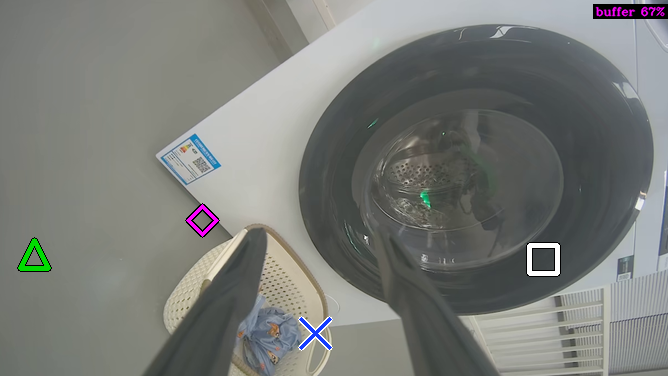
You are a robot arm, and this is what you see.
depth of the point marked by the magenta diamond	0.54 meters
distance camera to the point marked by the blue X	0.55 meters
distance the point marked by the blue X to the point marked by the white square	0.43 meters
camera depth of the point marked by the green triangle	0.31 meters
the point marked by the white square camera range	0.43 meters
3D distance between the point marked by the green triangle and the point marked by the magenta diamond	0.26 meters
